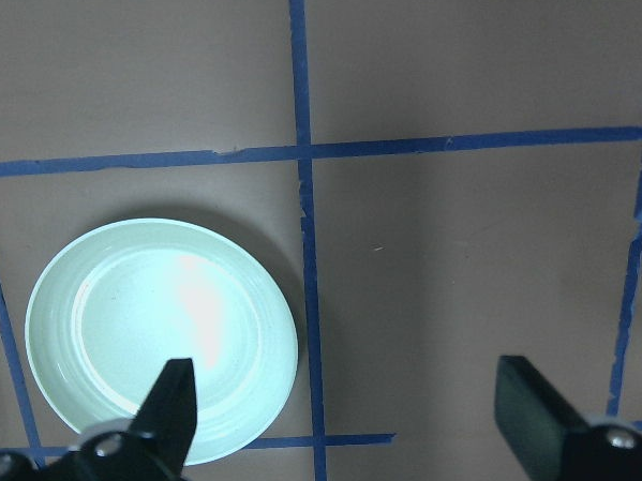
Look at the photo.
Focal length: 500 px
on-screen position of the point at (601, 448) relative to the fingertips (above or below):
below
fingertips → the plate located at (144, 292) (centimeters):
25.1
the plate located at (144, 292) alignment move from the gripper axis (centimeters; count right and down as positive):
(-13.8, 3.7)
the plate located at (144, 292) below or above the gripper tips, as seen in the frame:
above
